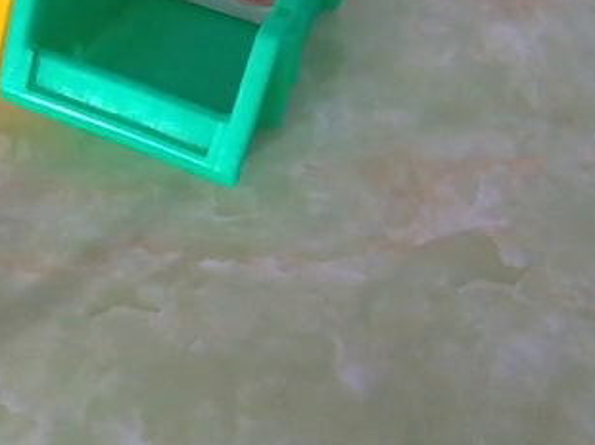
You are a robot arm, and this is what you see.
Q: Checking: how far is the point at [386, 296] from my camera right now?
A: Approximately 332mm.
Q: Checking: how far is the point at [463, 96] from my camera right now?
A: Approximately 391mm.
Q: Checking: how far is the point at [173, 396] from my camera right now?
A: Approximately 305mm.
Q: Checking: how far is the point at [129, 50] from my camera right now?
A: Approximately 387mm.
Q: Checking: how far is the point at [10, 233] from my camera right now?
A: Approximately 335mm.
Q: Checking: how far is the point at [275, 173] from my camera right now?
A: Approximately 360mm.
